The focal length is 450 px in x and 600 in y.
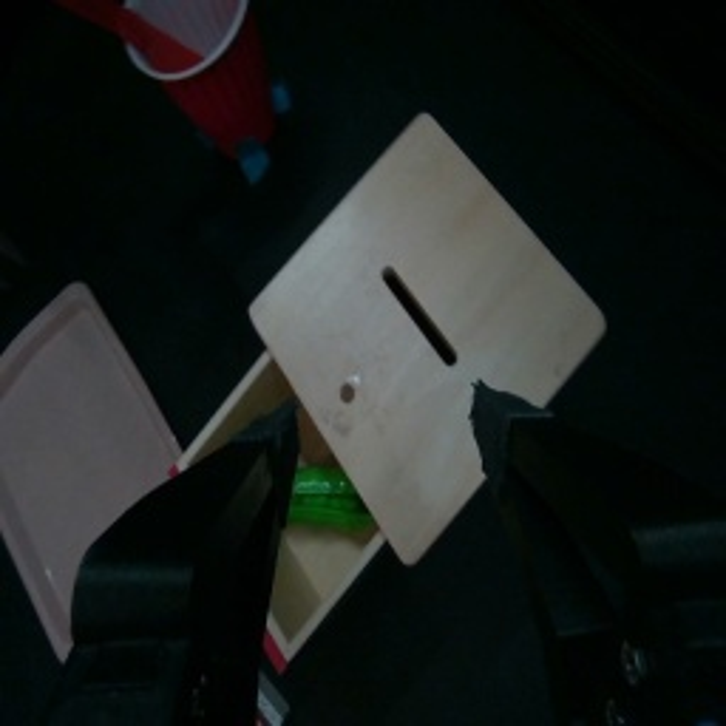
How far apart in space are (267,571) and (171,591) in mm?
45

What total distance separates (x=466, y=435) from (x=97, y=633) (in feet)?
0.664

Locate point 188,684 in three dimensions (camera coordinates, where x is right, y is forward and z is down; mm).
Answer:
(-27, 69, 38)

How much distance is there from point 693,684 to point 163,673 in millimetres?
78

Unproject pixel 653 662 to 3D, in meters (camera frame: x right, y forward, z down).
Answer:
(0.045, 0.068, 0.035)

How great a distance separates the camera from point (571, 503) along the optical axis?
3.51 inches

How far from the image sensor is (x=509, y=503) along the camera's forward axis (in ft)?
0.401

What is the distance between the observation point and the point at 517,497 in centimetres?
12.0

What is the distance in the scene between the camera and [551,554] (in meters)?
0.111

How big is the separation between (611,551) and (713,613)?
0.049 ft

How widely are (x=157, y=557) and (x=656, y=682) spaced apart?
0.080 meters

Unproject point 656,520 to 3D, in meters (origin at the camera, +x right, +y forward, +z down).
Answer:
(0.049, 0.073, 0.019)

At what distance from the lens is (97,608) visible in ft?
0.229

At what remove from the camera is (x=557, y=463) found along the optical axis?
9.4cm

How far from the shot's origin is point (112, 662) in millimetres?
69

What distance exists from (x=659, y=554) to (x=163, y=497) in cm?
8.9

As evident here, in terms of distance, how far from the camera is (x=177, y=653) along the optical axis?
2.73 inches

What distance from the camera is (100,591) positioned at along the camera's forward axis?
2.76 inches
